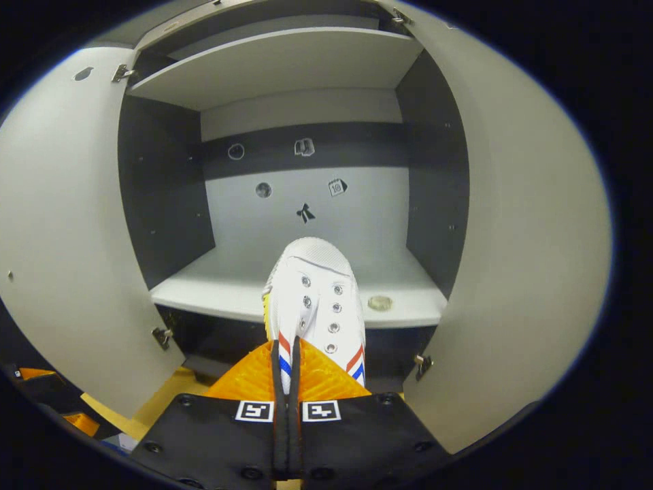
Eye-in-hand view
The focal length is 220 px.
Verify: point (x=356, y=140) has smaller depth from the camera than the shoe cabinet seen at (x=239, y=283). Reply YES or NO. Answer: NO.
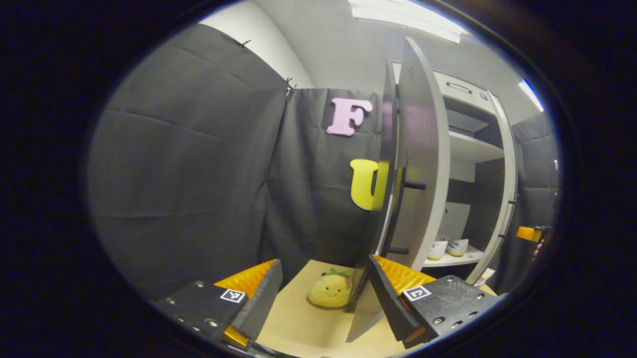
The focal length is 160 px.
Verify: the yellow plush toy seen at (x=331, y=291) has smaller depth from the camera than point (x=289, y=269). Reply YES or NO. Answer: YES.
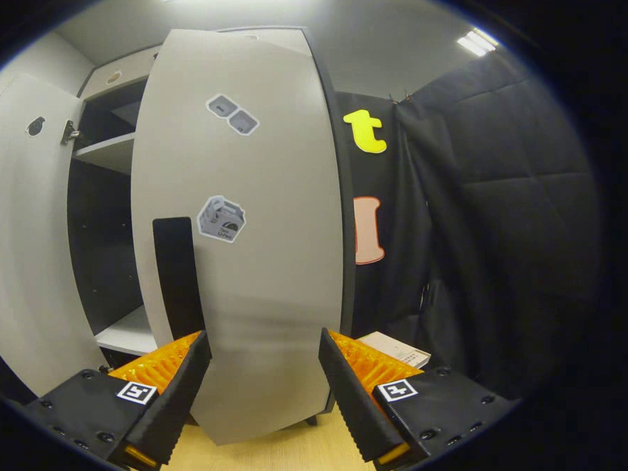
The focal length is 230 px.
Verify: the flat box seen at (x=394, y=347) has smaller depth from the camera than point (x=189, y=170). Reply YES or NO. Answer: NO.
